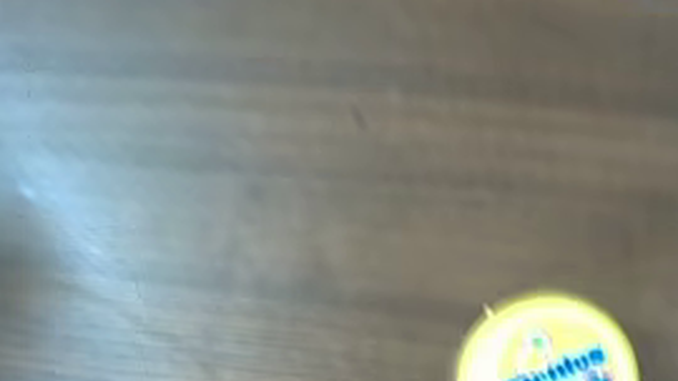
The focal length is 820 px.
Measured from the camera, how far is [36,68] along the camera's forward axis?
39.4 cm

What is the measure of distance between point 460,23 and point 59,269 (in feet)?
0.71

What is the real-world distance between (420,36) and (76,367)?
0.21 meters

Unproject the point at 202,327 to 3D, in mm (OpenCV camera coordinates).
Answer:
(-59, 60, 358)

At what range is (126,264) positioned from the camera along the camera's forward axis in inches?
14.48

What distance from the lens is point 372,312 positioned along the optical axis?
0.35 meters

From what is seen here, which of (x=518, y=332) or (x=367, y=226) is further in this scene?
(x=367, y=226)

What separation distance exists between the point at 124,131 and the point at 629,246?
9.24 inches

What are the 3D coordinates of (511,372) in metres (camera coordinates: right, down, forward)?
(0.053, 0.056, 0.250)

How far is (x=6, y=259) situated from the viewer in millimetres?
373

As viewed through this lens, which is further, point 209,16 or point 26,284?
point 209,16

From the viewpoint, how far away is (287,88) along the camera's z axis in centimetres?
38.2

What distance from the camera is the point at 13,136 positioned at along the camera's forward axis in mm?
387

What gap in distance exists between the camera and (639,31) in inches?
14.78

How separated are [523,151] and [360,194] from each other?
76mm

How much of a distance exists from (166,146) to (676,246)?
234 millimetres

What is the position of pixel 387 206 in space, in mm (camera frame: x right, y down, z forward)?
(22, 7, 365)

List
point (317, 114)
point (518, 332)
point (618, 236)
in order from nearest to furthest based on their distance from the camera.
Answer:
1. point (518, 332)
2. point (618, 236)
3. point (317, 114)

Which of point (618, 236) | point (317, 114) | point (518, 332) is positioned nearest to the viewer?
point (518, 332)

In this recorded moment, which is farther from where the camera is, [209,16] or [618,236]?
[209,16]

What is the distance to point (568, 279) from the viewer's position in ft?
1.15

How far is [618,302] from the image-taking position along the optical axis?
0.35 metres

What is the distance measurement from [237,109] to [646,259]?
7.73 inches
